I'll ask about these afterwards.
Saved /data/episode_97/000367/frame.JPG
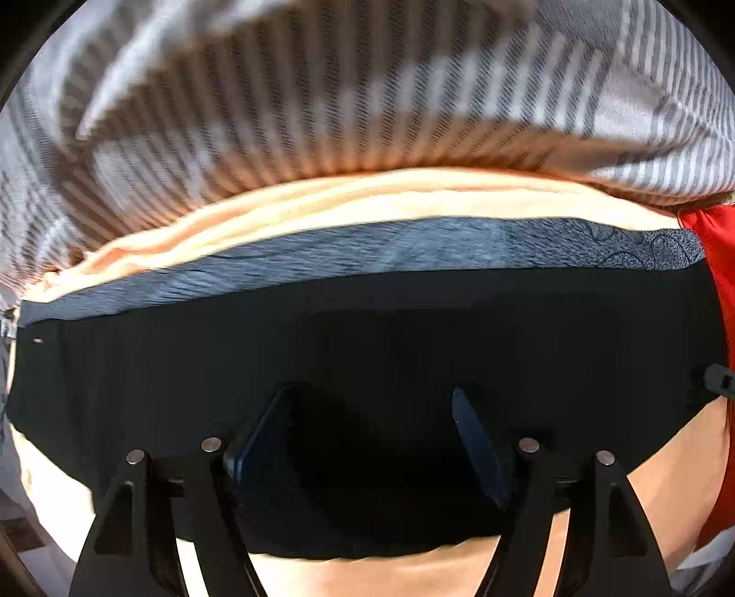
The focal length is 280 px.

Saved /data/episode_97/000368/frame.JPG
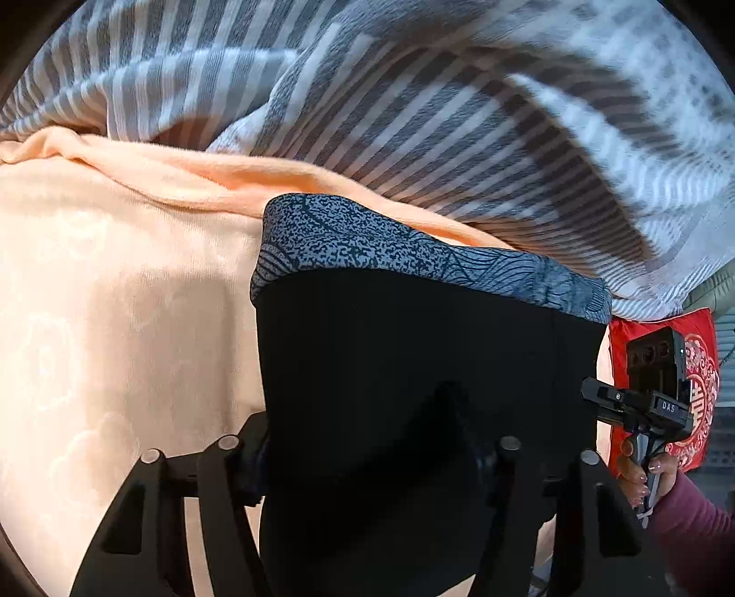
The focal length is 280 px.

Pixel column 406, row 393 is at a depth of 10cm.
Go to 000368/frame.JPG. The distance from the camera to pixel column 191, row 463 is 7cm.
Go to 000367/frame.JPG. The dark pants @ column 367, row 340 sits 14cm from the camera.
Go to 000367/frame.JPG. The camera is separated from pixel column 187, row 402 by 14cm.
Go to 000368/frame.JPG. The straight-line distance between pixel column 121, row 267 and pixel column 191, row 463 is 9cm.
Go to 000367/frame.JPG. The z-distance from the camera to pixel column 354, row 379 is 13cm.
